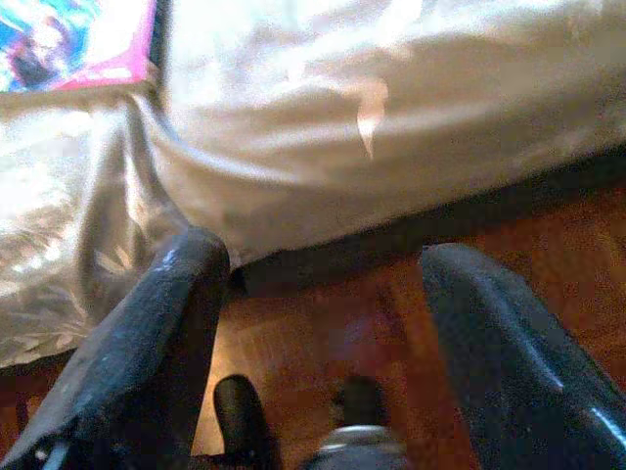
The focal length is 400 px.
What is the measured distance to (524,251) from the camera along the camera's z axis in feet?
2.15

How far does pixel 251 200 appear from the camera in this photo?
0.30 meters

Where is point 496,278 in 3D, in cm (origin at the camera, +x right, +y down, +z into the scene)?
(3.6, 0.9, 7.4)

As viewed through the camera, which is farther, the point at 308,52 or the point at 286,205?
the point at 286,205

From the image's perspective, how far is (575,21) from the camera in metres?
0.24

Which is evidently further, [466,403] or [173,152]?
[173,152]

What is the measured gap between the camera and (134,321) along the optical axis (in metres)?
0.06

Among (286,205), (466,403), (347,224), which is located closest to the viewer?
(466,403)

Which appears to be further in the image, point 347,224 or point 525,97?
point 347,224

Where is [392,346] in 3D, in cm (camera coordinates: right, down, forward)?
(14.0, 19.1, 65.1)

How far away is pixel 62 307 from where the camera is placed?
1.138 feet

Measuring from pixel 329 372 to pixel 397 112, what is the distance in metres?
0.50

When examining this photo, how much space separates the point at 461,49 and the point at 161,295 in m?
0.26

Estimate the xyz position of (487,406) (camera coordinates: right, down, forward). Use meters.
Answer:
(0.033, 0.033, 0.072)

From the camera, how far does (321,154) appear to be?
0.28m

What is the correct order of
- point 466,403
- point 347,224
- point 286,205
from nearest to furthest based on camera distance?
1. point 466,403
2. point 286,205
3. point 347,224

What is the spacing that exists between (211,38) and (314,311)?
486mm

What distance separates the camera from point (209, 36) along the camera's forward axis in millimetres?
282

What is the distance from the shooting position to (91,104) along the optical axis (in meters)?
0.29

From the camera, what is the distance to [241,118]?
0.28 m

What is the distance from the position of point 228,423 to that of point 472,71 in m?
0.61

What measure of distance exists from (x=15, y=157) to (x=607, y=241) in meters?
0.80

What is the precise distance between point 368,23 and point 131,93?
0.577 ft
